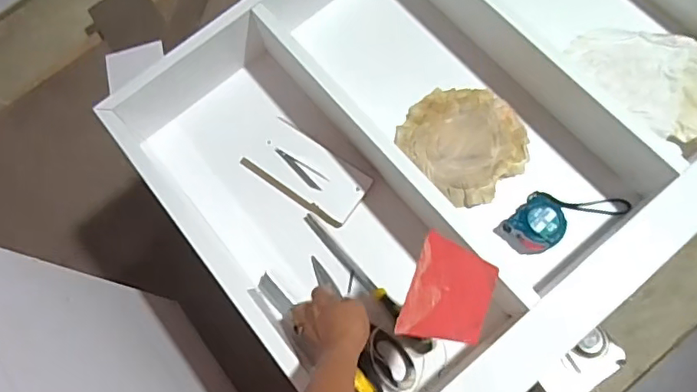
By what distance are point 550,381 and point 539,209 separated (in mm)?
397

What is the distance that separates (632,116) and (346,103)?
17.04 inches

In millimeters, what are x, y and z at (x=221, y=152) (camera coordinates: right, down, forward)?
(-195, -67, 844)

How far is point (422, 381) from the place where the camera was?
736mm

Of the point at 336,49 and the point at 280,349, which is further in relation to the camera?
the point at 336,49

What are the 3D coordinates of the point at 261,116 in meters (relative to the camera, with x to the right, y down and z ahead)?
(-0.137, -0.125, 0.858)

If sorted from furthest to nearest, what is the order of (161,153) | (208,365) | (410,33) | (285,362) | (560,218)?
(208,365) > (410,33) > (161,153) > (560,218) > (285,362)

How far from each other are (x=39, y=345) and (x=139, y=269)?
2.056 feet

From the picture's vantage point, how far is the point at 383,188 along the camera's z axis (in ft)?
2.636

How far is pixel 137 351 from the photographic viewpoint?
816 mm

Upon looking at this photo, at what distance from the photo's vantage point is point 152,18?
58.67 inches

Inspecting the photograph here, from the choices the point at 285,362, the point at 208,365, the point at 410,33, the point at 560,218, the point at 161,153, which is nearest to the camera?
the point at 285,362

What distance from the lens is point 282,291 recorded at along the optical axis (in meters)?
0.787

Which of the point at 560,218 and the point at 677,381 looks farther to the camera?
the point at 677,381

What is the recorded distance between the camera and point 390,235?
79.9 cm

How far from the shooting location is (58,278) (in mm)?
768

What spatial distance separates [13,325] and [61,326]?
0.294ft

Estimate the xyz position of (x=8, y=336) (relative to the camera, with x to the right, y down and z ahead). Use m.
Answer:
(-0.350, 0.144, 0.567)

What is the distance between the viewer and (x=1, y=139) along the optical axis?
1.425m

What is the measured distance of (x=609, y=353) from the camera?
1030 mm

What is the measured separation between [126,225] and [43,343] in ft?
2.015

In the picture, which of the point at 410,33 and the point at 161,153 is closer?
the point at 161,153

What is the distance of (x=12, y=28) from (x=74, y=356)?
1.386 metres
